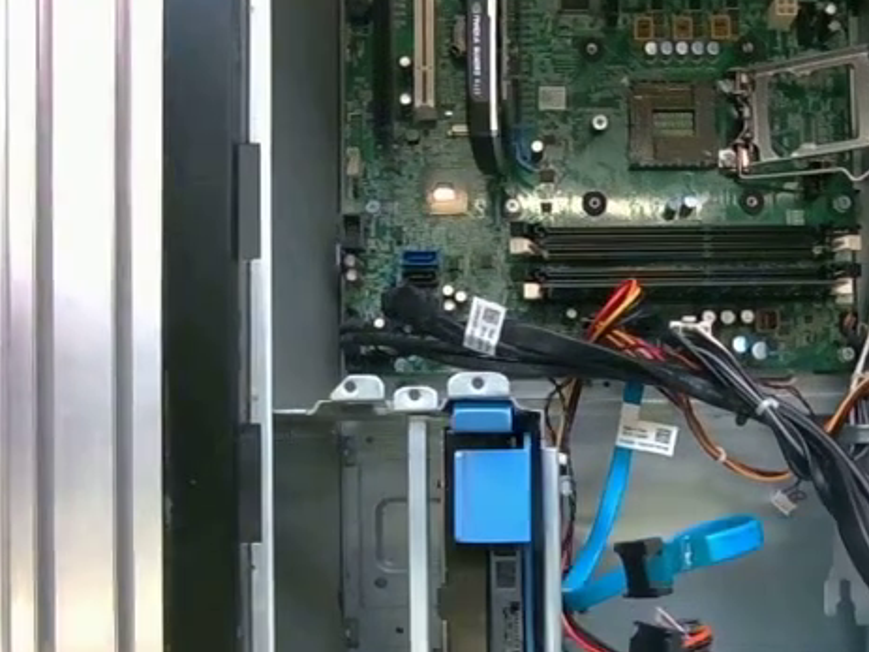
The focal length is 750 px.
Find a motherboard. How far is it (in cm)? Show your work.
Location: (573, 123)
Opposite edges: (343, 157), (863, 161)
Size in the image = √((863 - 343)² + (161 - 157)²) = 520 px
Physical size ≈ 24.0 cm
Distance = focal length × physical size / size in the image = 750 × 24.0 / 520 = 34.6 cm
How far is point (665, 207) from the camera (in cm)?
35.2
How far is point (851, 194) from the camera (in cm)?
35.4
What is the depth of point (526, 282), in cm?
33.7
